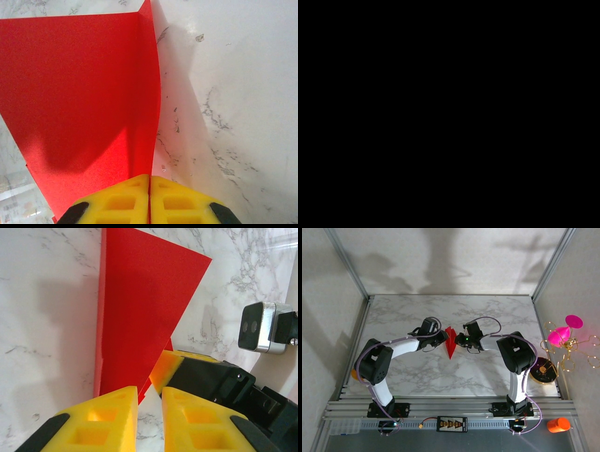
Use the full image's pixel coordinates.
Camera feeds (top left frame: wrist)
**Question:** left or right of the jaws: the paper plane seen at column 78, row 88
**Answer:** Left.

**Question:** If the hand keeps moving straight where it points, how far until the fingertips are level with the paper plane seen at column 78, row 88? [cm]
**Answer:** About 3.5 centimetres.

